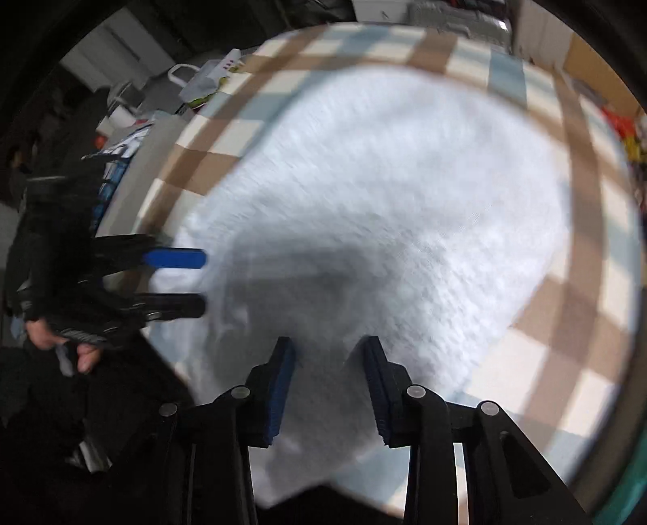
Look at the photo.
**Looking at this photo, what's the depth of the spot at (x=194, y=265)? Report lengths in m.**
0.169 m.

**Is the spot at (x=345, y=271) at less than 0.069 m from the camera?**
No.

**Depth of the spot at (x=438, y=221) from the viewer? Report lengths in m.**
0.136 m.

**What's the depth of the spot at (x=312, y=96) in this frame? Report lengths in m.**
0.173 m.

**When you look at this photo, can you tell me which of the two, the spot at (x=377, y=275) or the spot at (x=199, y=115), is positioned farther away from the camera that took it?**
The spot at (x=199, y=115).

